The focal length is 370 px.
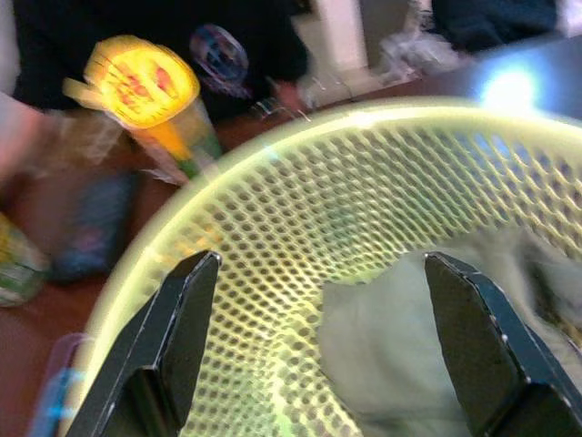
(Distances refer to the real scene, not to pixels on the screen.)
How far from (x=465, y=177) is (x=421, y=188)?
0.099 ft

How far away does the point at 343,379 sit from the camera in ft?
0.778

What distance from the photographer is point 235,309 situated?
0.274m

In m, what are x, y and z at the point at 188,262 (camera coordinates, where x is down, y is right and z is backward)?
(0.013, -0.027, -0.097)

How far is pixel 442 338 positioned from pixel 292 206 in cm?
18.8

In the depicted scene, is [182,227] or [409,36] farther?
[409,36]

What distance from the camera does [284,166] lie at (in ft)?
0.877

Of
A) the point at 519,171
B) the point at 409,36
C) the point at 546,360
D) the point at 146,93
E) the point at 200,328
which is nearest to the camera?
the point at 546,360

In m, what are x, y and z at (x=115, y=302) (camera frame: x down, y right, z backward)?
(0.051, -0.102, -0.215)

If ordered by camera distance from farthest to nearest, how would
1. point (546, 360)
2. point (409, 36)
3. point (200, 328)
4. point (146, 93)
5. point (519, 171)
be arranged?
1. point (409, 36)
2. point (146, 93)
3. point (519, 171)
4. point (200, 328)
5. point (546, 360)

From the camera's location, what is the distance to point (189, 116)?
1.259 ft

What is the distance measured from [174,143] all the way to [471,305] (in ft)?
1.181

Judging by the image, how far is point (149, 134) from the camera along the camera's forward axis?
37.9cm

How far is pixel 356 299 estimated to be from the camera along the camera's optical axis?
264 millimetres

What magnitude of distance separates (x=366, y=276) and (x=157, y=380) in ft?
0.795

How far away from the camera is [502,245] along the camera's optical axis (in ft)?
0.759

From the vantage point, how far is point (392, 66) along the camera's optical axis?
0.796 meters

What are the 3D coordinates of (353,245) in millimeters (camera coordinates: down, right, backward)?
(25, 49, -297)

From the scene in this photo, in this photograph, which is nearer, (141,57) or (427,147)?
(427,147)

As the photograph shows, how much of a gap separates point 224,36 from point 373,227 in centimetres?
45.0

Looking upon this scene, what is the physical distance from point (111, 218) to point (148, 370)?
416 millimetres

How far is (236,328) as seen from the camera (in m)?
0.273
